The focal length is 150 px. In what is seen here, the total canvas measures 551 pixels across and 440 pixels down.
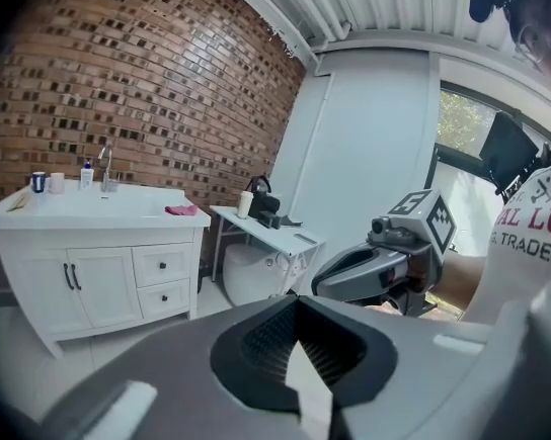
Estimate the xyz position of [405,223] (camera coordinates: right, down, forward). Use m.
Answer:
(0.152, 0.004, 0.142)

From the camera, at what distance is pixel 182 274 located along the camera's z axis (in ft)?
2.63

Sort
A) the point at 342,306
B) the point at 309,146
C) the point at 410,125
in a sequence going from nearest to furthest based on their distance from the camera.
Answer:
1. the point at 342,306
2. the point at 410,125
3. the point at 309,146

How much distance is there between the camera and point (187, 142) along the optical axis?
1.10m

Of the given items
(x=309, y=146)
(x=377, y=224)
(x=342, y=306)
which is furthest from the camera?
(x=309, y=146)

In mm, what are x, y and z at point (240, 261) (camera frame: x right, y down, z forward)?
(-279, 327, 1183)

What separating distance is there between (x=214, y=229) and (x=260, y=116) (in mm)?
1344

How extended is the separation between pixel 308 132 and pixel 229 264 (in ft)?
5.63

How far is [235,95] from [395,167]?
168.9 centimetres

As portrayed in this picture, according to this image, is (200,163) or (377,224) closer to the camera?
(377,224)

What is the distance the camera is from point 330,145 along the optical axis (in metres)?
1.51

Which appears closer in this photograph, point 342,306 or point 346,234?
point 342,306

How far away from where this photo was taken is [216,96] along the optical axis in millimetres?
1113

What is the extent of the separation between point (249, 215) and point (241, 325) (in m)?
1.22

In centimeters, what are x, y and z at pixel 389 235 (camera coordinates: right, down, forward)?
(14.3, 2.0, 16.2)

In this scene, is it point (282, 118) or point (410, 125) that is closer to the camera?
point (410, 125)

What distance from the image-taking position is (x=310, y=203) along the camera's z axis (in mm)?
1610

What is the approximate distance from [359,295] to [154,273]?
0.91m

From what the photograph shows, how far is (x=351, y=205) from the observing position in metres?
1.35

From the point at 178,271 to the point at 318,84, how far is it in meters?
2.62

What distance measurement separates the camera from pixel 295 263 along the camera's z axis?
1.05 m

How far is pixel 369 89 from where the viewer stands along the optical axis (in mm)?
1245

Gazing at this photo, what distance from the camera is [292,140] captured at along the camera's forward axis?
1.83m
